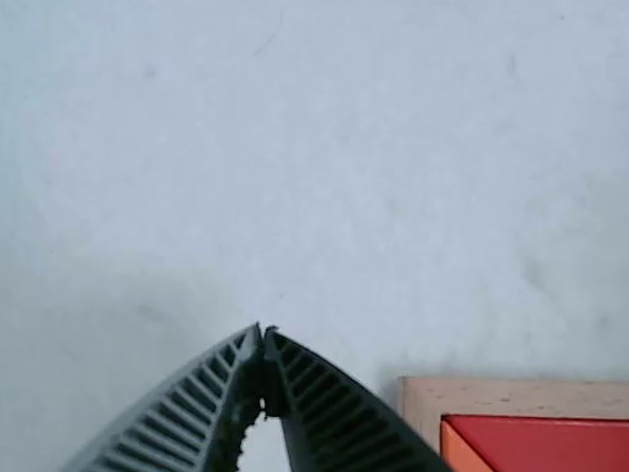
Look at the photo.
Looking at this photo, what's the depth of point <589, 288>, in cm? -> 16.8 cm.
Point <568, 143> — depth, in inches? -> 7.2 in.
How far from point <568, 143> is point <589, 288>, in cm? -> 4.7 cm.
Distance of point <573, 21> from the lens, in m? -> 0.196 m.
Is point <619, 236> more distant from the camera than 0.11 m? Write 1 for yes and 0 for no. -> 1
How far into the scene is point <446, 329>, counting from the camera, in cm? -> 16.1 cm.
